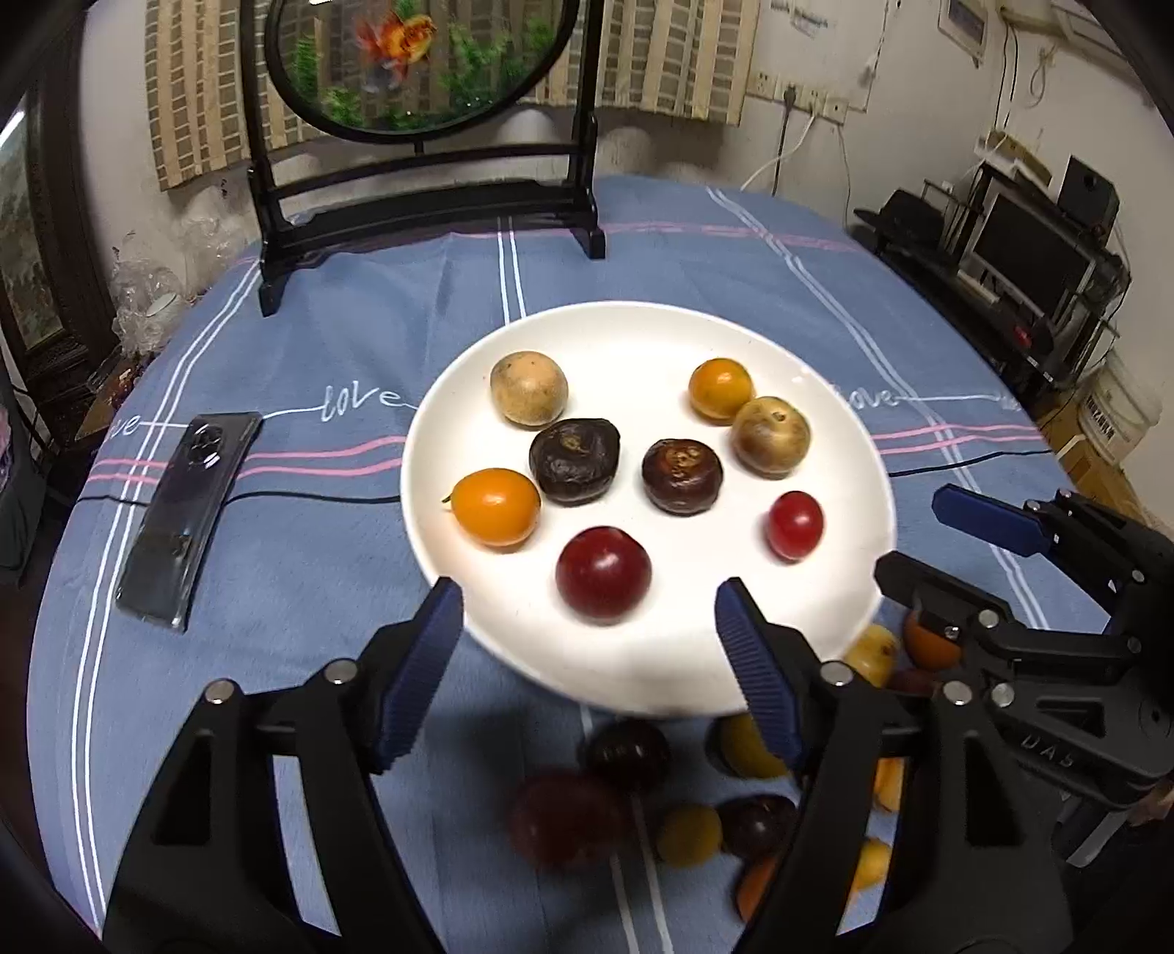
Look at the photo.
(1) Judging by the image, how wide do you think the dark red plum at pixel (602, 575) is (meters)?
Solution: 0.037 meters
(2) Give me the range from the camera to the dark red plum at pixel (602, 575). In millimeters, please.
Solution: 167 millimeters
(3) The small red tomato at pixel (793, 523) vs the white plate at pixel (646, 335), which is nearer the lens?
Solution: the small red tomato
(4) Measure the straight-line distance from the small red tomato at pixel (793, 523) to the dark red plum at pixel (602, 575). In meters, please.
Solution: 0.095 meters
